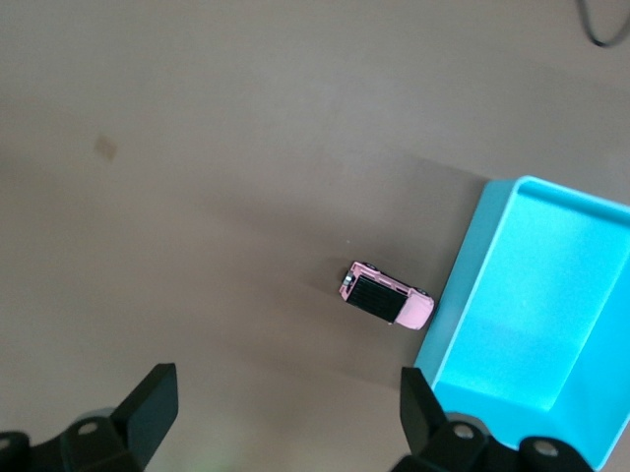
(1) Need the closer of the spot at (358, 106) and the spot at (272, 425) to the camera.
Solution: the spot at (358, 106)
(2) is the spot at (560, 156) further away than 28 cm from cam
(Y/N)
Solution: Y
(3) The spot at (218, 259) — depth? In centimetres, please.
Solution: approximately 54.3 cm
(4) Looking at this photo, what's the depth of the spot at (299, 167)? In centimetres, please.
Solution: approximately 51.3 cm
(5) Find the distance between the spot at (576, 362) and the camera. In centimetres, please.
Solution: approximately 54.3 cm
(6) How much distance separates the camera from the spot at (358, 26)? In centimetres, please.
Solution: approximately 47.5 cm
